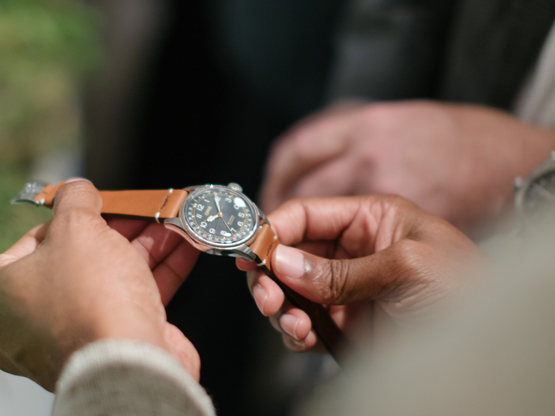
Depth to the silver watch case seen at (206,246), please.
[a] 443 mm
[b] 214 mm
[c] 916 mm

[a] 443 mm

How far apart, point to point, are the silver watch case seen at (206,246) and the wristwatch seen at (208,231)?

10 mm

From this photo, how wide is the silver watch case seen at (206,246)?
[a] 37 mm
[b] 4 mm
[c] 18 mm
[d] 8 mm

[a] 37 mm

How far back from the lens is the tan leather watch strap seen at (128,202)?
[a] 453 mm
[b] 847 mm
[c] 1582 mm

[a] 453 mm

